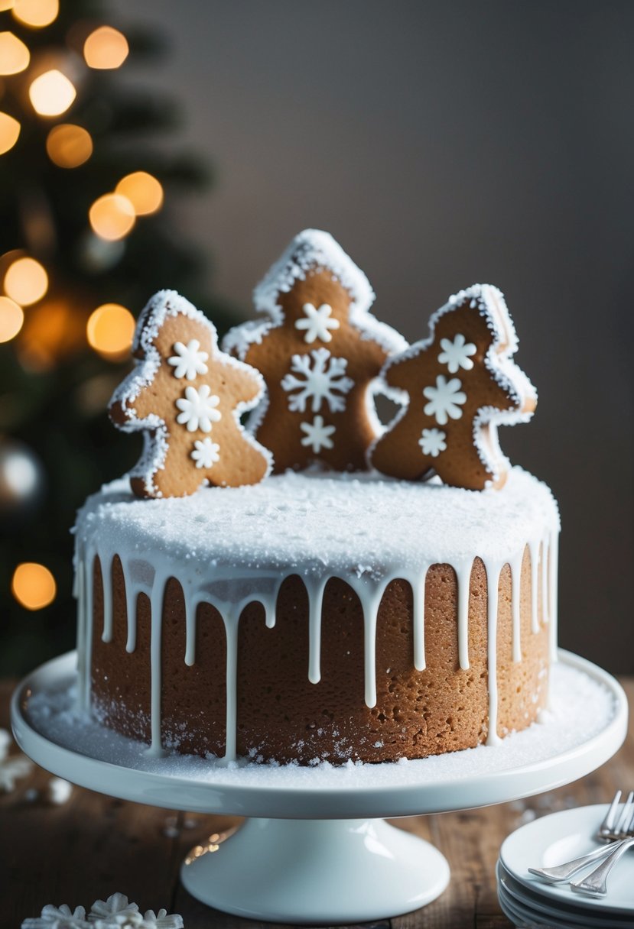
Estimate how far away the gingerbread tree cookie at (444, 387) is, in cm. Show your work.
Edge pixels: (475, 285), (473, 490)
Actual span ≈ 9.3 cm
Apparent span = √((475 − 473)² + (490 − 285)²) = 205 px
Focal length ≈ 2400 px
Distance = focal length × actual span / apparent span = 2400 × 9.3 / 205 = 108.9 cm
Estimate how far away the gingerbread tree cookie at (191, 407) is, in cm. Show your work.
Edge pixels: (169, 290), (169, 498)
Actual span ≈ 9.2 cm
Apparent span = 498 − 290 = 208 px
Distance = focal length × actual span / apparent span = 2400 × 9.2 / 208 = 106.2 cm
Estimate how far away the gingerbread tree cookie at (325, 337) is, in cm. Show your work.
Edge pixels: (307, 230), (307, 468)
Actual span ≈ 11.2 cm
Apparent span = 468 − 230 = 238 px
Distance = focal length × actual span / apparent span = 2400 × 11.2 / 238 = 112.9 cm
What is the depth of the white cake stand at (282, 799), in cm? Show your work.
Edge pixels: (15, 738), (627, 738)
Actual span ≈ 25.7 cm
Apparent span = 627 − 15 = 612 px
Distance = focal length × actual span / apparent span = 2400 × 25.7 / 612 = 100.8 cm
